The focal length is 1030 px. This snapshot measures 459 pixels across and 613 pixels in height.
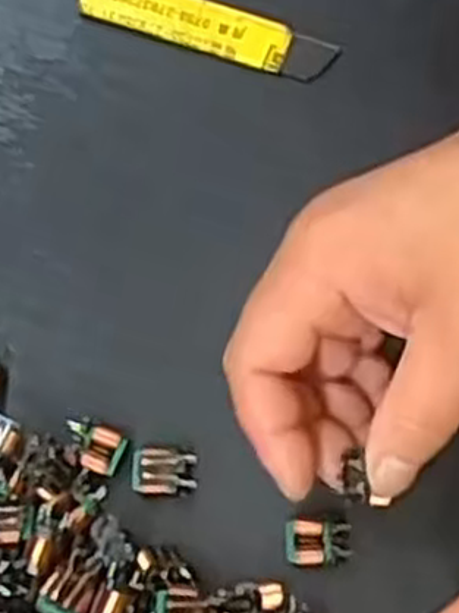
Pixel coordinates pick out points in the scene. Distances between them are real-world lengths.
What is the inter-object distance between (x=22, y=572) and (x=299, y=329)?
107 millimetres

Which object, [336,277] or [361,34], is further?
[361,34]

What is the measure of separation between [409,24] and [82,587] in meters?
0.23

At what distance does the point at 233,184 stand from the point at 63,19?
0.09 metres

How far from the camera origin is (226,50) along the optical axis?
1.241 feet

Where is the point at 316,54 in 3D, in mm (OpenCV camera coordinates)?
(32, -94, 380)

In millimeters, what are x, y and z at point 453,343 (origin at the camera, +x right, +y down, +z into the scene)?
(60, 10, 276)

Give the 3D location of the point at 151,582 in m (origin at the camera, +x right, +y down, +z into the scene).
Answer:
(-0.023, 0.081, 0.307)

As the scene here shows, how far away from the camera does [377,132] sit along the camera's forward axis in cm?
37.3

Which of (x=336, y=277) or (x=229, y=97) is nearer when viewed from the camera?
(x=336, y=277)

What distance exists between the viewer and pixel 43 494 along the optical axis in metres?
0.32

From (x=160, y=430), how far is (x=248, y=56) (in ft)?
0.47

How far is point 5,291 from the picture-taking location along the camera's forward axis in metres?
0.35

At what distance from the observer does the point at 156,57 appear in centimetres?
38.0

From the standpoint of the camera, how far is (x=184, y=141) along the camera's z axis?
0.37 m

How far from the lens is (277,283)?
0.918 ft

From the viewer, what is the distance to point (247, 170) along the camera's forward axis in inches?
14.48

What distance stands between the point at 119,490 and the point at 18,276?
0.08 m

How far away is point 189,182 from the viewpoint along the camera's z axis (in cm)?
36.7

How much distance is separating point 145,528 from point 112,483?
0.02m
